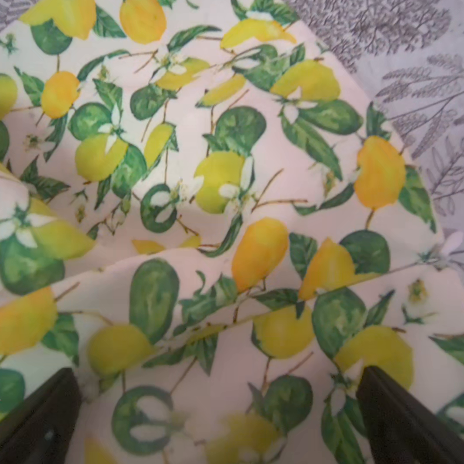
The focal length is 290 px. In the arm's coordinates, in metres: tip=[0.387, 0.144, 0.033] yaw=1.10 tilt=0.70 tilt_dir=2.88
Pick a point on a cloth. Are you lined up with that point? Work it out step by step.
Cloth: at (218, 378)
Where the gripper would land if it went straight down: (225, 379)
Offset right in the image ~ -0.002 m
Offset up in the image ~ 0.000 m
Image right, in the arm's axes = (cos(yaw), sin(yaw)) = (cos(1.10), sin(1.10)) = (0.454, 0.891)
Image up, in the arm's axes = (-sin(yaw), cos(yaw)) = (-0.891, 0.454)
Move = offset right * image right + offset up * image up = -0.002 * (0.454, 0.891) + 0.000 * (-0.891, 0.454) = (-0.001, -0.002) m
New position = tip + move = (0.387, 0.144) + (-0.001, -0.002) = (0.386, 0.142) m
Length of the move = sqrt((-0.001)**2 + (-0.002)**2) = 0.002 m
Lined up (within 0.02 m)? 0.002 < 0.02, so yes
